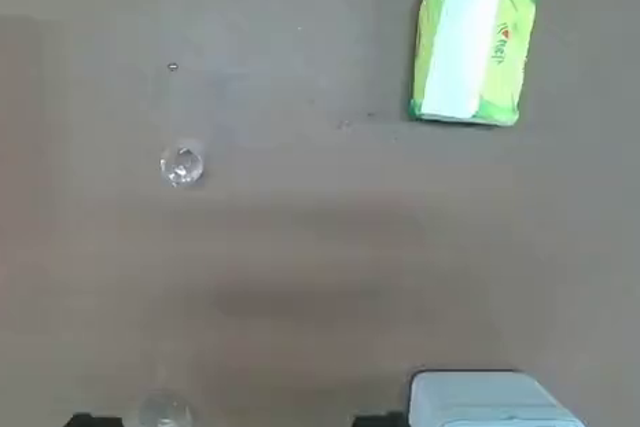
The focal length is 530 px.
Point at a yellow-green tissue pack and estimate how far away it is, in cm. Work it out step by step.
Pixel: (480, 4)
Edge pixels: (418, 30), (526, 51)
Size in pixels = √((526 - 418)² + (51 - 30)²) = 110 px
True size ≈ 9.8 cm
Depth = focal length × true size / size in pixels = 530 × 9.8 / 110 = 47.2 cm
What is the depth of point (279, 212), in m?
0.568
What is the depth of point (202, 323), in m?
0.599
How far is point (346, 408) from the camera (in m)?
0.627
